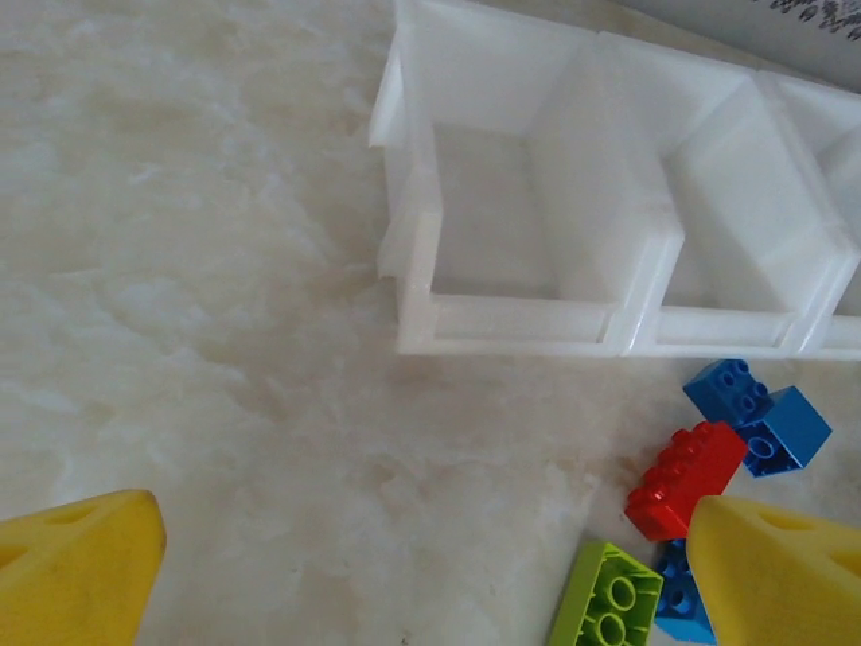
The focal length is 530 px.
Gripper direction (vertical, image) to get closer to the lime green lego at (608, 606): down.
Compared with the jaws, the red lego at (694, 467) is further to the right in the image.
Compared with the jaws, the lime green lego at (608, 606) is further to the right in the image.
The red lego at (694, 467) is the target; the vertical direction the lime green lego at (608, 606) needs to travel in the image is up.
